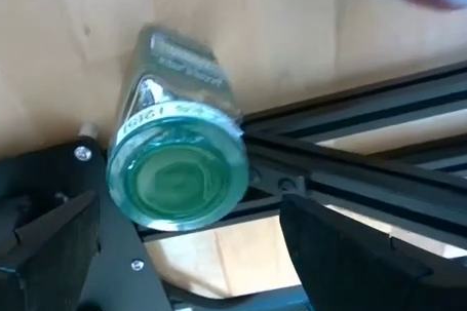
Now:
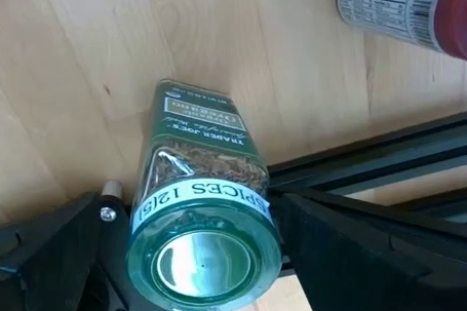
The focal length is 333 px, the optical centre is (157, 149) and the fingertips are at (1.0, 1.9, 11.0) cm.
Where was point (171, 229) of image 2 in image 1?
[153, 142]
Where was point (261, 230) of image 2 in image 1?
[232, 149]
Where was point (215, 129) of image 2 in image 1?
[195, 70]
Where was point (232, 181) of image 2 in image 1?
[211, 107]
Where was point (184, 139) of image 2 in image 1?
[167, 74]
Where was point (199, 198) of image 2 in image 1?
[182, 116]
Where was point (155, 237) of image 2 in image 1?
[137, 149]
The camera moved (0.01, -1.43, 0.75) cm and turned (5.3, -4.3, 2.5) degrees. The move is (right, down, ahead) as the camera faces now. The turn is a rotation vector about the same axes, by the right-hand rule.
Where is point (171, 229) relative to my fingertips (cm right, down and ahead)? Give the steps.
Same point in image 1: (153, 142)
Lens distortion: small
With the camera's turn undone = (153, 142) rotated by (-5.3, 4.3, -2.5) degrees = (178, 173)
Shift in y = 173 - 229 = -56 px
Pixels from centre = 173 - 149 = 24 px
Depth = (focal length × move down - pixels from centre × move ahead) / shift = (333 × (-1.43) - 24 × 0.75) / (-56) = (-476.19 - 18) / (-56) = -494.19 / (-56) = 8.8 cm
Right of the camera = (x - centre x) × depth / focal length = (171 - 157) × 8.8 / 333 = 0.4 cm
Down from the camera = (y - centre y) × depth / focal length = (229 - 149) × 8.8 / 333 = 2.1 cm
Offset = (right, down, depth) - fingertips = (0.4, 2.1, 8.8) - (1.0, 1.9, 11.0) = (-0.6, 0.2, -2.2) cm
Is that point where the fingertips would close? yes
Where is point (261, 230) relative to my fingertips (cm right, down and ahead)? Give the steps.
Same point in image 1: (232, 149)
Lens distortion: small
With the camera's turn undone = (232, 149) rotated by (-5.3, 4.3, -2.5) degrees = (260, 176)
Shift in y = 176 - 230 = -54 px
Pixels from centre = 176 - 149 = 27 px
Depth = (focal length × move down - pixels from centre × move ahead) / shift = (333 × (-1.43) - 27 × 0.75) / (-54) = (-476.19 - 20.25) / (-54) = -496.44 / (-54) = 9.2 cm
Right of the camera = (x - centre x) × depth / focal length = (261 - 157) × 9.2 / 333 = 2.9 cm
Down from the camera = (y - centre y) × depth / focal length = (230 - 149) × 9.2 / 333 = 2.2 cm
Offset = (right, down, depth) - fingertips = (2.9, 2.2, 9.2) - (1.0, 1.9, 11.0) = (1.9, 0.3, -1.8) cm
Is that point where the fingertips would close? yes
